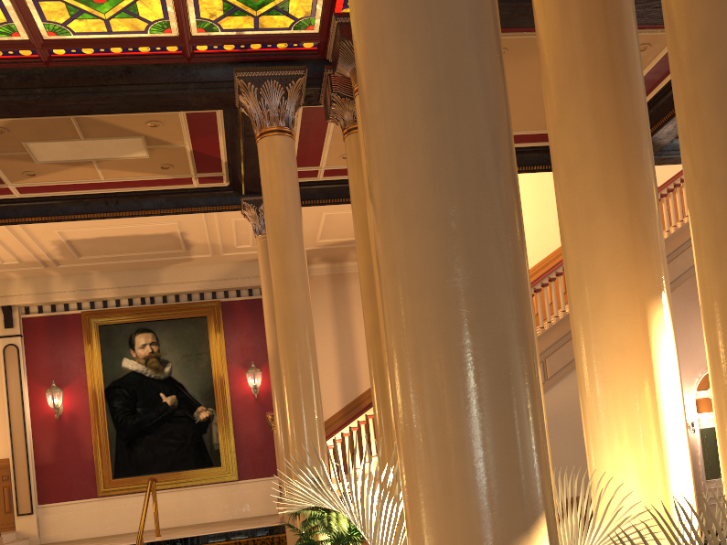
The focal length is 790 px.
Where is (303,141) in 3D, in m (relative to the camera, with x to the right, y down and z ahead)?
(-0.75, -1.54, 10.18)

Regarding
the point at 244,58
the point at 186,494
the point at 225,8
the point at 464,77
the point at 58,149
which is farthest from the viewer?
the point at 186,494

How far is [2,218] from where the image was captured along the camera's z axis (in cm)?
1087

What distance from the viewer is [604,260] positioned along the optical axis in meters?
2.72

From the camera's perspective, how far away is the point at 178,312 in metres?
15.3

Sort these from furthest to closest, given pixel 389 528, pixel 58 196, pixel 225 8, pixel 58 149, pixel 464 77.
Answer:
1. pixel 58 196
2. pixel 58 149
3. pixel 225 8
4. pixel 389 528
5. pixel 464 77

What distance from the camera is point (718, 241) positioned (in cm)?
196

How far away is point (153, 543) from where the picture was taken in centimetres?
1065

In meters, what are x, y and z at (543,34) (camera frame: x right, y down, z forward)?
(0.63, -0.83, 3.03)

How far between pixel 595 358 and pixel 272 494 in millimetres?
12832

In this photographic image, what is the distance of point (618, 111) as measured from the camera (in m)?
2.82

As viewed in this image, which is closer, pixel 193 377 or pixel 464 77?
pixel 464 77

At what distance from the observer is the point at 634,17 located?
298 centimetres

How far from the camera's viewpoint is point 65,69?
788cm

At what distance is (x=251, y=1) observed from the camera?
731cm

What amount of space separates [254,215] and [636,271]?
8525 mm

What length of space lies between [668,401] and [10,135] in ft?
27.6

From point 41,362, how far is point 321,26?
31.8 feet

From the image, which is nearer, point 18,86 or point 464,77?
point 464,77

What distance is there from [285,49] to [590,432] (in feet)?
20.4

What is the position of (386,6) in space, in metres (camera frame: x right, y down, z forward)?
(0.04, -0.57, 1.90)

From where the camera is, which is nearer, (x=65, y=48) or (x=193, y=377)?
(x=65, y=48)

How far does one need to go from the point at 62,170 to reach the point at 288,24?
13.2ft
